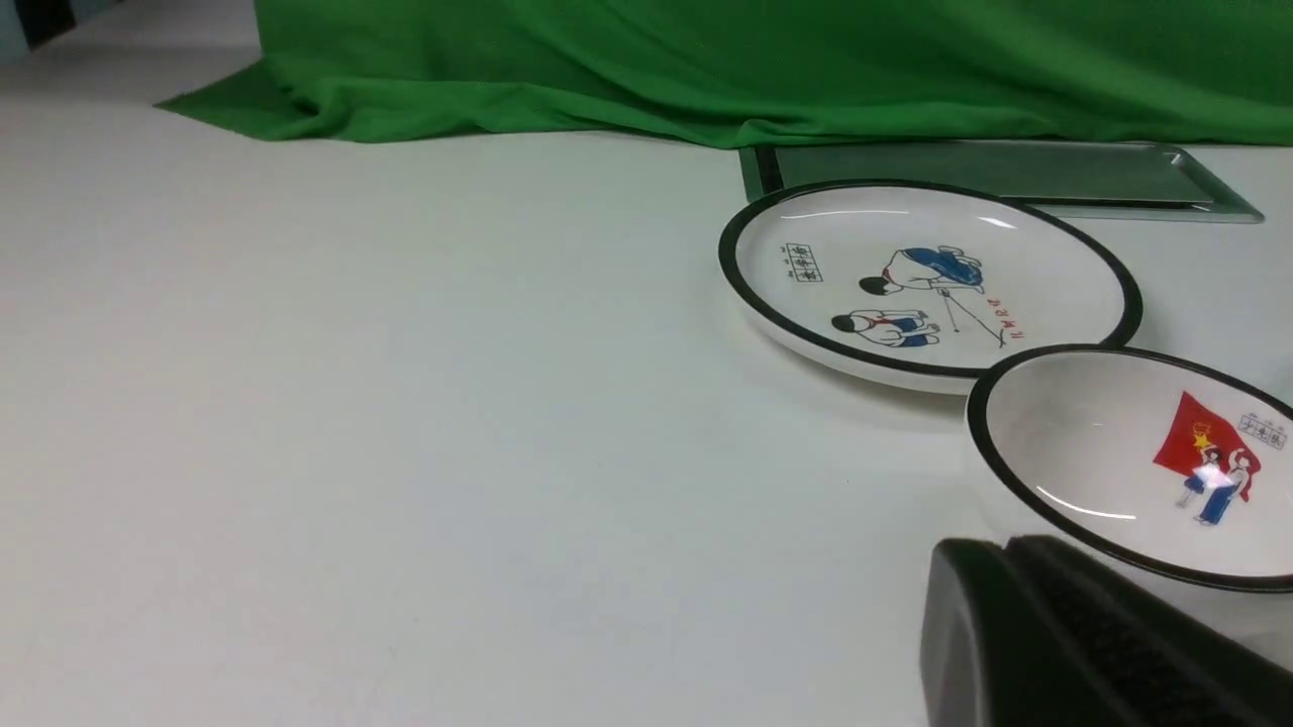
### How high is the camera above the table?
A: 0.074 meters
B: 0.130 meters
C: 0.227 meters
C

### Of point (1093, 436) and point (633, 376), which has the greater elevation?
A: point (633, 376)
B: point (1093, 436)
B

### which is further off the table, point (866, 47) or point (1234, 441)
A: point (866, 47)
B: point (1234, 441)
A

